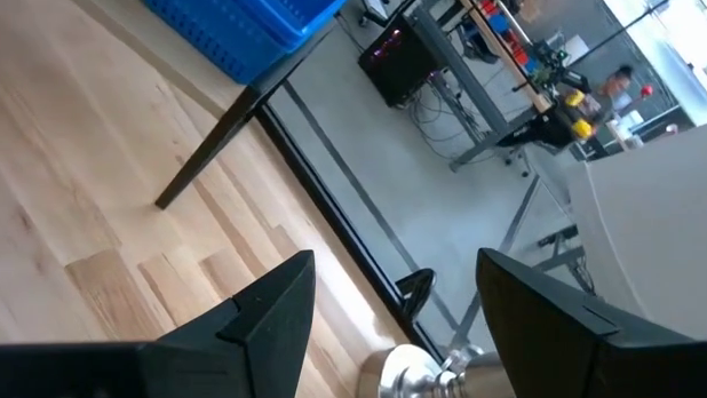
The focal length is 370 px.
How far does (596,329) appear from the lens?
6.0 centimetres

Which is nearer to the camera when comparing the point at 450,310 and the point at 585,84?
the point at 450,310

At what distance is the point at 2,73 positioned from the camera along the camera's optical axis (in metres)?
0.329

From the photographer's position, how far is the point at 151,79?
1.412ft

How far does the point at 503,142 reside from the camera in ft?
11.561

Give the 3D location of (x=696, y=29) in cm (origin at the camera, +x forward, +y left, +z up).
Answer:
(293.9, -279.6, 138.7)

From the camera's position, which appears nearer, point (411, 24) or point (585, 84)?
point (411, 24)

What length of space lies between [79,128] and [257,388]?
1.249ft

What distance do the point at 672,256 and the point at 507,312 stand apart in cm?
23.2

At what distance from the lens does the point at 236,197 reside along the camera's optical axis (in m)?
0.424

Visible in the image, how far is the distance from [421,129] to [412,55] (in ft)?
2.016

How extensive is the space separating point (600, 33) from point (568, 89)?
0.539m

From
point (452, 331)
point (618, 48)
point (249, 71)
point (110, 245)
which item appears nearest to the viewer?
point (249, 71)

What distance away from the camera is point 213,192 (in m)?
0.407

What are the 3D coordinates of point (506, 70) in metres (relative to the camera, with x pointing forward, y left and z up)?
(3.153, -1.314, 1.105)

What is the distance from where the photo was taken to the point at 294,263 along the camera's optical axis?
9.4 centimetres

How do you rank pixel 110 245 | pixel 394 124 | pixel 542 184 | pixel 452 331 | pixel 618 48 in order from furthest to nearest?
pixel 542 184, pixel 618 48, pixel 394 124, pixel 452 331, pixel 110 245

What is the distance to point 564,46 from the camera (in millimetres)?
3223

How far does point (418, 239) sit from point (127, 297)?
2092 millimetres

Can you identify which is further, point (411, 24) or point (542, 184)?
point (542, 184)

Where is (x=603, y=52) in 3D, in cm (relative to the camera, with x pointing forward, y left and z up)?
(319.1, -220.3, 129.5)

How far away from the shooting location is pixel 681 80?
10.098ft

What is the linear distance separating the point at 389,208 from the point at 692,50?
299.0 cm
